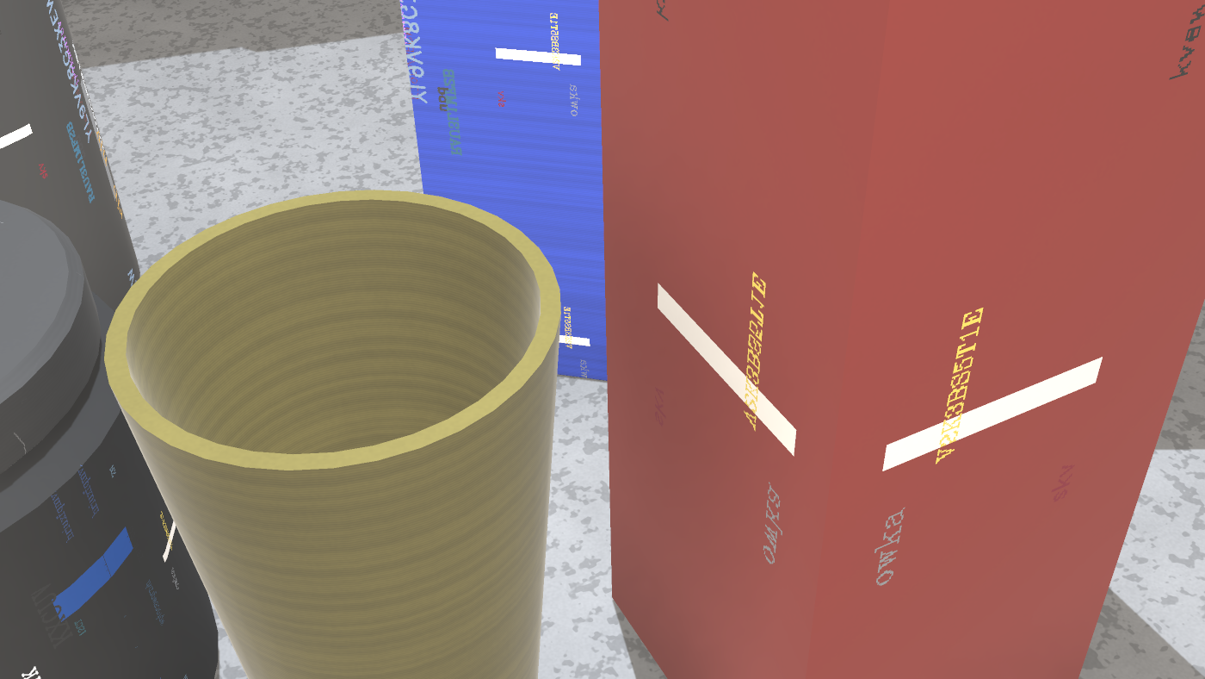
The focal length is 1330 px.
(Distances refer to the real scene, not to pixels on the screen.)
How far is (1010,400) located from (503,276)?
0.081 m

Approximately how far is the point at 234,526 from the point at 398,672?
0.131 feet

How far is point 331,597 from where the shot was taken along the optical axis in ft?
0.628

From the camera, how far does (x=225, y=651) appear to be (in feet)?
0.947

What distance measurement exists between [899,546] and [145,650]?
137 mm

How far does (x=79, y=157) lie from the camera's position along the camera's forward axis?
0.345 metres

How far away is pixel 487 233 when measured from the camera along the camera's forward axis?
8.47 inches

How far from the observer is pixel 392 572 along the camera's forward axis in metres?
0.190

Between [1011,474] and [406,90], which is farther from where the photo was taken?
[406,90]

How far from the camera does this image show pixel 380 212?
222 mm

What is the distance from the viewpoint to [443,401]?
242mm

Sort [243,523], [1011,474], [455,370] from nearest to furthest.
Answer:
1. [243,523]
2. [1011,474]
3. [455,370]

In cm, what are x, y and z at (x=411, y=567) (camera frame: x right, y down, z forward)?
(-2.7, 3.3, 19.0)

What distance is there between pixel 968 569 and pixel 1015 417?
33mm

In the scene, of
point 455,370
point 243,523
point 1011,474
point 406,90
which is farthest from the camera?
point 406,90

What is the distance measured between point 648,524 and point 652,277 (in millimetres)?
61

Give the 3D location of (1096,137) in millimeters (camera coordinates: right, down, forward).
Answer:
(64, -26, 173)

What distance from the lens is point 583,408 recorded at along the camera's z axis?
13.68 inches

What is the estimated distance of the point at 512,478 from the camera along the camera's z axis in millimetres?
194

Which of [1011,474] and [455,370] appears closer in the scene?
[1011,474]

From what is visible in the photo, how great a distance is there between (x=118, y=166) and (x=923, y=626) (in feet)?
1.071

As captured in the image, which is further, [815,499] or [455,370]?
[455,370]

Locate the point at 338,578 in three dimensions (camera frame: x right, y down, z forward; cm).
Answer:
(-3.7, 3.4, 18.9)
